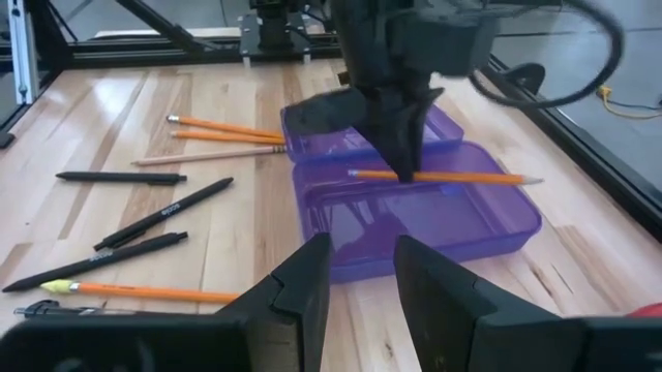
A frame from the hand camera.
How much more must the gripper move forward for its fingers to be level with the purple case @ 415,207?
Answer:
23.5 cm
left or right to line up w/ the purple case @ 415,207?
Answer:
right
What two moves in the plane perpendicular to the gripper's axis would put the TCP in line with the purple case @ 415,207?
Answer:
right 7.6 cm; down 8.9 cm
